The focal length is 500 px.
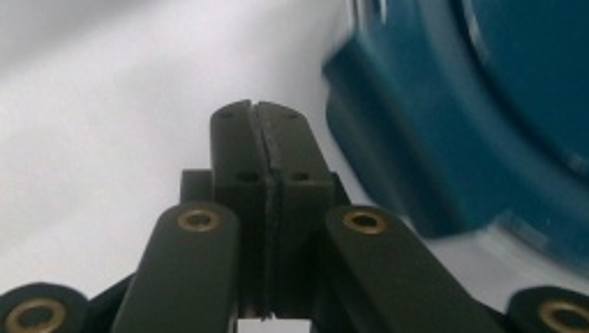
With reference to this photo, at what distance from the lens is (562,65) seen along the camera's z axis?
0.136 metres

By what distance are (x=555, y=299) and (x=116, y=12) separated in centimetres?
15.2

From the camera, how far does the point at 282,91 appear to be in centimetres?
17.6

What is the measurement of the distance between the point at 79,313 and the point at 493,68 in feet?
0.368

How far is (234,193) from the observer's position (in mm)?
86

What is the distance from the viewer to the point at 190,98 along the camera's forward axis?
16.6 centimetres

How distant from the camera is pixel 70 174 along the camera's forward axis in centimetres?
15.0

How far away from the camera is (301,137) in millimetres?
101

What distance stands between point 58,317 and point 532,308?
58 millimetres

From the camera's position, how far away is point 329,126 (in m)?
0.175

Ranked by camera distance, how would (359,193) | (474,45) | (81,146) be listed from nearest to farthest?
(474,45) < (81,146) < (359,193)

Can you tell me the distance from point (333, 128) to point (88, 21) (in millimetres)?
91

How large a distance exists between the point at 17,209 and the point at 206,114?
0.067 m

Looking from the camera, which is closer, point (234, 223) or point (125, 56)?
point (234, 223)

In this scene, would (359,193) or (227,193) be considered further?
(359,193)

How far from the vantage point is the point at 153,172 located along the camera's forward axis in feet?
0.516

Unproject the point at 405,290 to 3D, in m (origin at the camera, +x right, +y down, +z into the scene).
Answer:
(0.013, 0.015, 0.066)

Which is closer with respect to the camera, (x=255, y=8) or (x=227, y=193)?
(x=227, y=193)

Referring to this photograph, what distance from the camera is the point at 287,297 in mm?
89

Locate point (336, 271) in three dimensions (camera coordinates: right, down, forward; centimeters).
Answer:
(0.6, 1.5, 7.3)

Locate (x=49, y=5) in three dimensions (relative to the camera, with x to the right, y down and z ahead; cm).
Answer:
(-8.4, -5.5, 16.0)

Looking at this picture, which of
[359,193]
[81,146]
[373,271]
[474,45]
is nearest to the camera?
[373,271]

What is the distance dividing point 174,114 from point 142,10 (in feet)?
0.131
